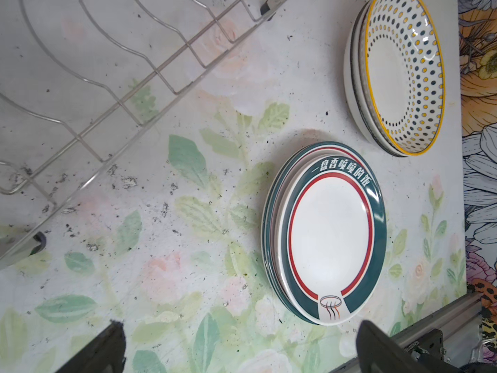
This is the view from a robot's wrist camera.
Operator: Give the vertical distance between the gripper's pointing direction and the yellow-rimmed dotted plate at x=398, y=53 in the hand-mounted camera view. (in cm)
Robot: up by 11.7 cm
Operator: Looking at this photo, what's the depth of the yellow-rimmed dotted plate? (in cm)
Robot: about 34.8 cm
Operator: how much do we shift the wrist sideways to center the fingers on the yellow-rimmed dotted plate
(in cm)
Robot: right by 23.1 cm
